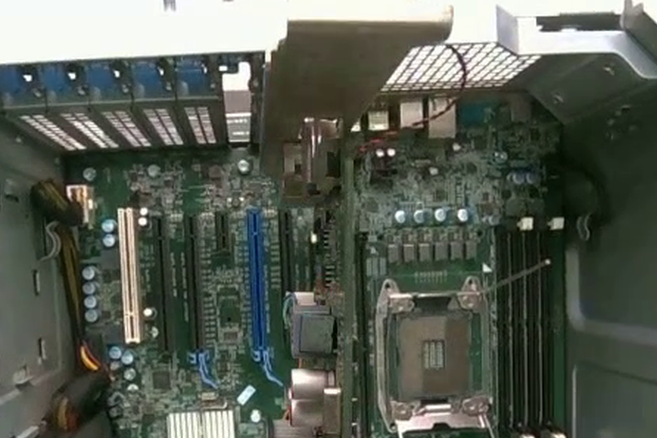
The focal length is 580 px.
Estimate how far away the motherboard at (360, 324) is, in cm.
38.5
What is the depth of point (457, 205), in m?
0.38
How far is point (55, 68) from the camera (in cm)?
25.1
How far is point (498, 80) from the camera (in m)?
0.33
